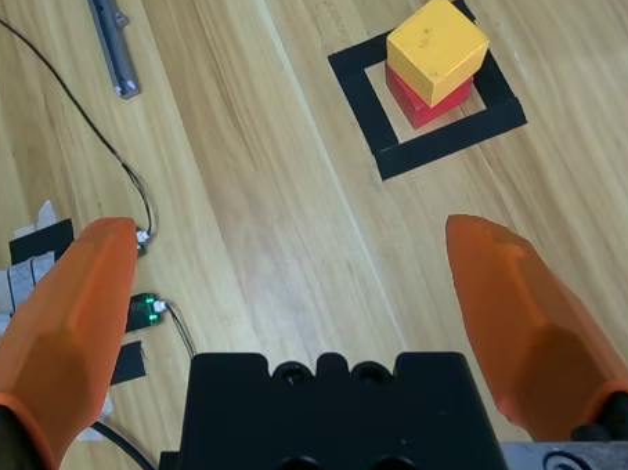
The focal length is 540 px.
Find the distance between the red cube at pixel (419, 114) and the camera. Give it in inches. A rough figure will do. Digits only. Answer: 14
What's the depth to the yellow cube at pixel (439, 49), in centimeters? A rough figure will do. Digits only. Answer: 30
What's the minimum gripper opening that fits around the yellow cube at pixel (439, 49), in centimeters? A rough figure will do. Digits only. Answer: 5
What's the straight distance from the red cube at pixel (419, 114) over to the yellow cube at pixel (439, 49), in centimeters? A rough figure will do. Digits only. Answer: 6
